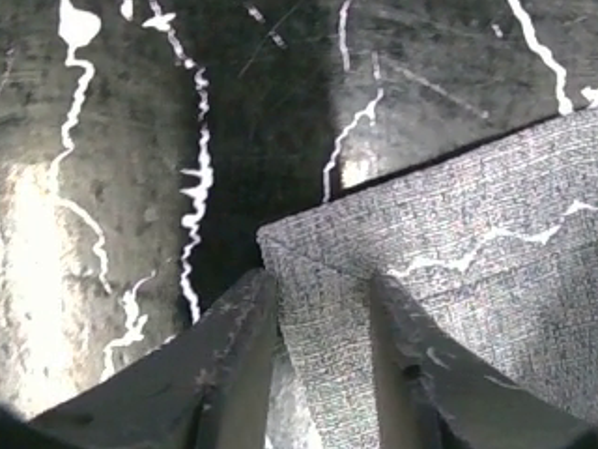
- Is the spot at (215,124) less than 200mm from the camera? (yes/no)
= yes
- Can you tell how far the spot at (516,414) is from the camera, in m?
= 0.077
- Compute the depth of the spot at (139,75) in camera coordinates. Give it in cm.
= 13.8
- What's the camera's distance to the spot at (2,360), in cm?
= 15.0
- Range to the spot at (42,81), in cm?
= 13.6
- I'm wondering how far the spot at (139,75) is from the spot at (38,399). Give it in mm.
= 70
